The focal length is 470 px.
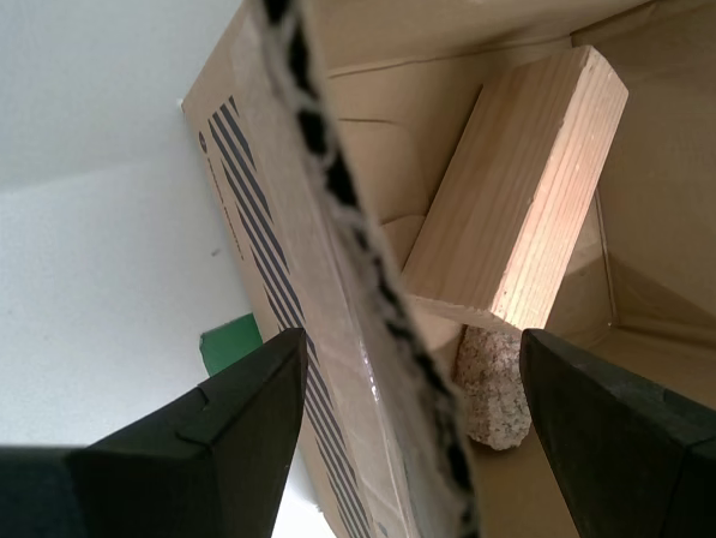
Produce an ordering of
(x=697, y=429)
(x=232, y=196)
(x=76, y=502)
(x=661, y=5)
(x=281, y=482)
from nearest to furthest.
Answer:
(x=76, y=502)
(x=697, y=429)
(x=281, y=482)
(x=232, y=196)
(x=661, y=5)

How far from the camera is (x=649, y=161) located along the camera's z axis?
26.4cm

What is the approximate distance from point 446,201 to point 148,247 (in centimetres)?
13.1

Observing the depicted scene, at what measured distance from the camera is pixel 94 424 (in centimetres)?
18.2

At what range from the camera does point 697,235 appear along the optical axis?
0.835 feet

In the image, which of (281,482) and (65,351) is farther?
(65,351)

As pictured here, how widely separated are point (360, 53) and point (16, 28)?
119mm

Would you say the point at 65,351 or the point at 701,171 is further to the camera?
the point at 701,171

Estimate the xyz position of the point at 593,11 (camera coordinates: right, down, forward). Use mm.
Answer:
(112, -123, 222)

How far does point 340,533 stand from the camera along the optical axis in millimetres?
200

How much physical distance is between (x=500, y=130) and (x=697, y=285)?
0.511 feet

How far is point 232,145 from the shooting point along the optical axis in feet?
0.46

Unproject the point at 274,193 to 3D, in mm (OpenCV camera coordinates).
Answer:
(-22, -19, 124)

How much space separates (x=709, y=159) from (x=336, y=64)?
0.19 m

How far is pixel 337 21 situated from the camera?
0.460ft

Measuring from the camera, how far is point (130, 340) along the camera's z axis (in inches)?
7.32

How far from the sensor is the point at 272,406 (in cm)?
8.1

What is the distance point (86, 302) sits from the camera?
17.8cm

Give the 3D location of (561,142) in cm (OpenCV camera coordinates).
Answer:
(8.2, -5.1, 18.7)

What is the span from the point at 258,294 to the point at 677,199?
0.23m

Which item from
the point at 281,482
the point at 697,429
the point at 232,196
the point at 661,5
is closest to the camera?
the point at 697,429

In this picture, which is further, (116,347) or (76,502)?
(116,347)

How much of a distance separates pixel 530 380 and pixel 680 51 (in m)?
0.23
